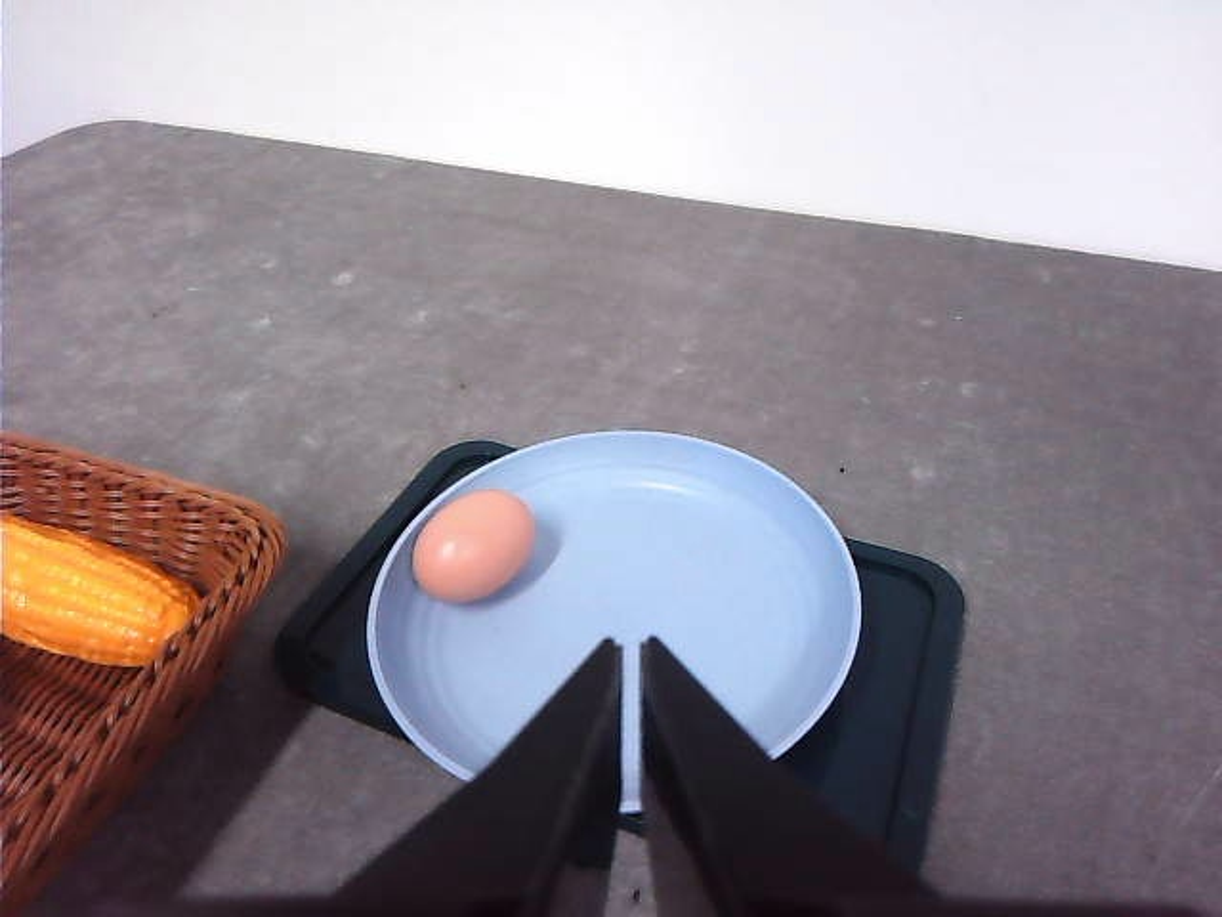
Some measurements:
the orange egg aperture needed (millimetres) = 55
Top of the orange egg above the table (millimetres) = 49
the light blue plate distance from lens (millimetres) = 398
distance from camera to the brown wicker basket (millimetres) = 338
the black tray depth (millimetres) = 326
